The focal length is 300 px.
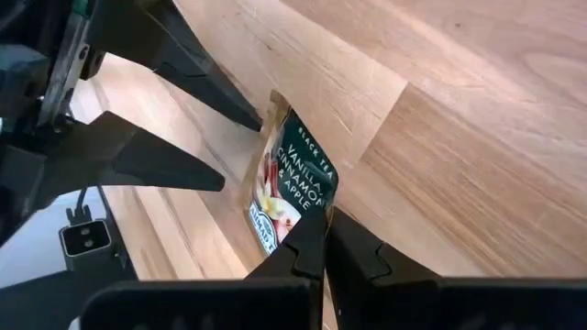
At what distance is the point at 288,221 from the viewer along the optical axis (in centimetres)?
14.2

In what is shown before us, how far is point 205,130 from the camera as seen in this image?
0.190 meters

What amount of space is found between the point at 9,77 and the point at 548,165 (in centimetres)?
18.6

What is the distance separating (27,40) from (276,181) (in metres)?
0.112

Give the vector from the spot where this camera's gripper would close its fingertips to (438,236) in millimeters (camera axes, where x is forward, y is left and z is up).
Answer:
(2, -42, -8)

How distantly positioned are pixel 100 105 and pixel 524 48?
0.313 meters

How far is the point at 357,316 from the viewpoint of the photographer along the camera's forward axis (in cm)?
6.6

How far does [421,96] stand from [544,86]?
3.6 cm

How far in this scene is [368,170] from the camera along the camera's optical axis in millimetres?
128

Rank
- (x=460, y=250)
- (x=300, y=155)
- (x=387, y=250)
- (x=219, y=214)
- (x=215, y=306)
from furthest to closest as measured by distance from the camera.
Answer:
(x=219, y=214) → (x=300, y=155) → (x=460, y=250) → (x=387, y=250) → (x=215, y=306)

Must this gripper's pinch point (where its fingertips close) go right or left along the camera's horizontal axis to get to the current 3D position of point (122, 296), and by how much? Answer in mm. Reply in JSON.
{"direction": "left", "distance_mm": 31}

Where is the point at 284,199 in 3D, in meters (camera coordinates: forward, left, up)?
(0.144, 0.006, -0.016)

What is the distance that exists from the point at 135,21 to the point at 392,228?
0.138m

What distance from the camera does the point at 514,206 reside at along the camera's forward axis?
0.096 m

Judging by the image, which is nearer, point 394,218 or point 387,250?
point 387,250

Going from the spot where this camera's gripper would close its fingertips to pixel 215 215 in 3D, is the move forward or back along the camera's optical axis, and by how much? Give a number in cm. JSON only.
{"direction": "forward", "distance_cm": 7.7}

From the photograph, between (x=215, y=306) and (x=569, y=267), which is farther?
(x=569, y=267)

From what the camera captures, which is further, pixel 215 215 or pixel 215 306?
pixel 215 215

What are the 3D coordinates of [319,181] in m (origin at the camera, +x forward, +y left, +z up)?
(0.129, -0.009, -0.006)

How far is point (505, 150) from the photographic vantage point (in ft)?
0.315

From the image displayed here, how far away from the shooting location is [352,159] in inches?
5.21

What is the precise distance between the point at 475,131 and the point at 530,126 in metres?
0.015

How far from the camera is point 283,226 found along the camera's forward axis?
0.471 feet

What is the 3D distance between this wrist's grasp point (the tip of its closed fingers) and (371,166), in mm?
33

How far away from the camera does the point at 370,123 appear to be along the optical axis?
126mm

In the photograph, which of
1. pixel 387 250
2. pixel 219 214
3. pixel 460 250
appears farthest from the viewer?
pixel 219 214

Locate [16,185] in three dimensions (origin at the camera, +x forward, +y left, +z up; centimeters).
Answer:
(12.3, 11.8, -0.8)
